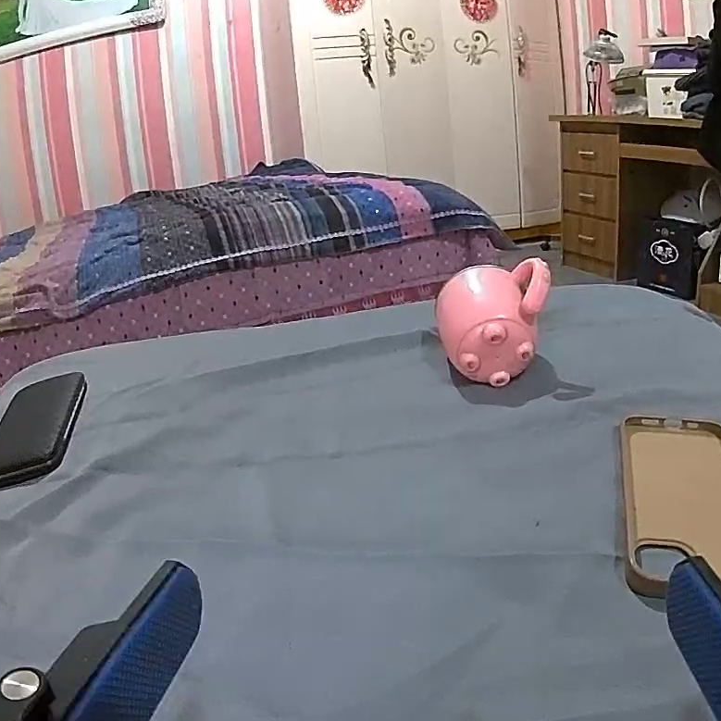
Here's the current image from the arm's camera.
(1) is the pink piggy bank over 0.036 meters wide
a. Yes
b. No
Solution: a. Yes
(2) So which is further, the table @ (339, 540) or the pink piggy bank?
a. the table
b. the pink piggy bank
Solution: b. the pink piggy bank
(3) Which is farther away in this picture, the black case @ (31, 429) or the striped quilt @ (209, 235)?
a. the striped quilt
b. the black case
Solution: a. the striped quilt
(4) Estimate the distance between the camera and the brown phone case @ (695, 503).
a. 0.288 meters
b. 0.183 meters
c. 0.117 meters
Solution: a. 0.288 meters
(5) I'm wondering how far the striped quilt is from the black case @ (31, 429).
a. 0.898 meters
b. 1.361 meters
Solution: a. 0.898 meters
